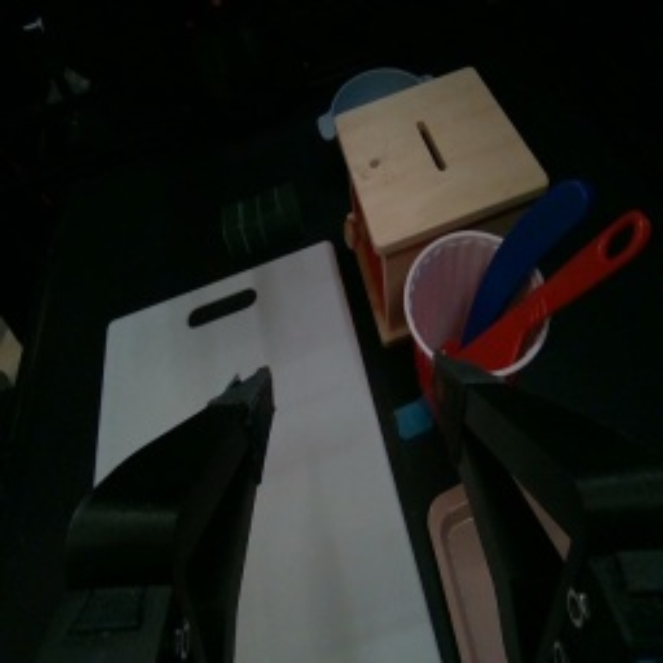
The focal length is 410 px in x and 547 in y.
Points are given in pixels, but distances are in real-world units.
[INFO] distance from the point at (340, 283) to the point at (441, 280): 157 millimeters
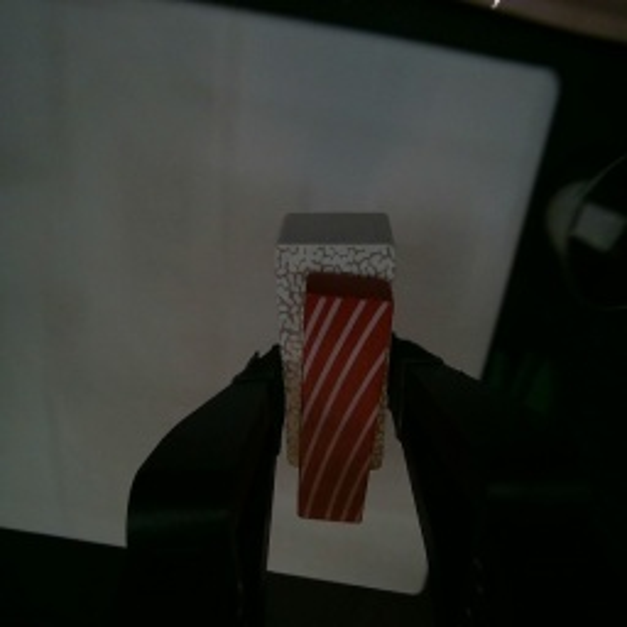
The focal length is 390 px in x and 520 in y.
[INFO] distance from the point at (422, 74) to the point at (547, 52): 60 millimeters
